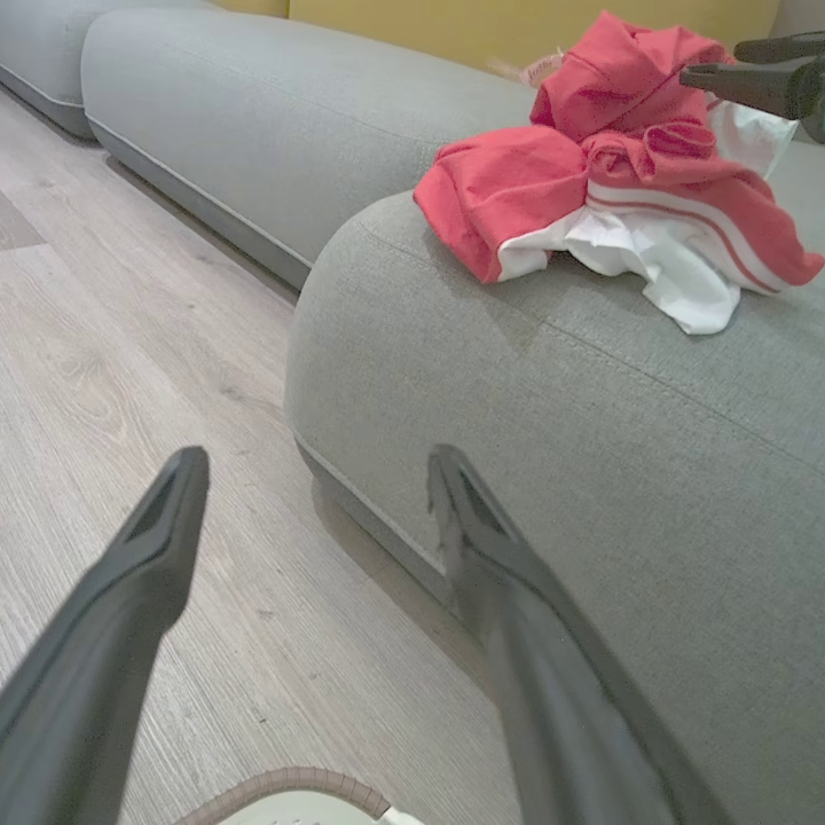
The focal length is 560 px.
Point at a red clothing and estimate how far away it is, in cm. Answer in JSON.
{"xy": [612, 185], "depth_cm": 35.1}
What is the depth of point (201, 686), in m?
0.49
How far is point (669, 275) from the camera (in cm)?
35.1
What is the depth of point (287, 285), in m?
1.08
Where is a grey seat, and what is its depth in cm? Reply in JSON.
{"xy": [636, 457], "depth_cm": 32.6}
